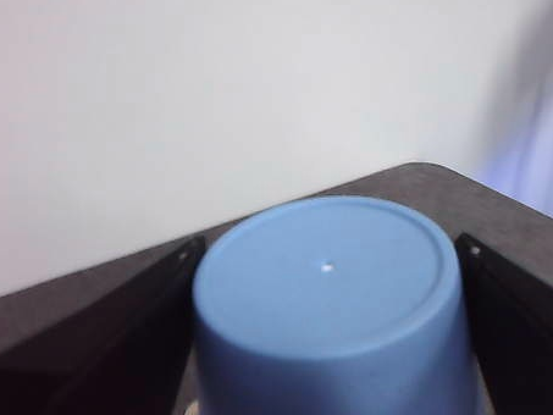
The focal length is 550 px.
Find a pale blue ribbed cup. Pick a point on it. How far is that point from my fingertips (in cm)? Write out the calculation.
Where the fingertips would meet: pixel (329, 254), depth: about 13.3 cm
Pale blue ribbed cup: pixel (333, 324), depth: about 9.8 cm
Forward = object depth - fingertip depth = 9.8 - 13.3 = -3.5 cm
Right of the fingertips: about 0.1 cm
Down from the fingertips: about 0.5 cm
Straight-line distance = sqrt(forward^2 + right^2 + down^2) = sqrt((-3.5)^2 + 0.1^2 + 0.5^2) = 3.5 cm
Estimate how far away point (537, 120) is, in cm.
115.2
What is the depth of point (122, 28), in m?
0.584
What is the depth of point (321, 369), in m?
0.092
